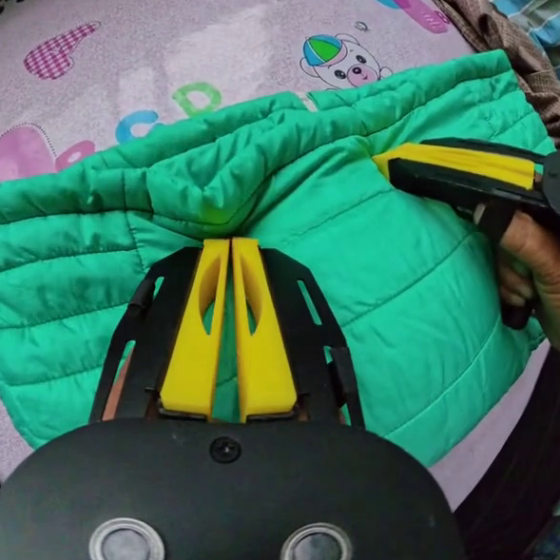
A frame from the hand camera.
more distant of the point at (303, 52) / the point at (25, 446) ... The point at (303, 52)
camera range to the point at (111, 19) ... 14.0cm
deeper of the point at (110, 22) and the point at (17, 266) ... The point at (110, 22)
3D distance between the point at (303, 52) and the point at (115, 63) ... 17.1cm
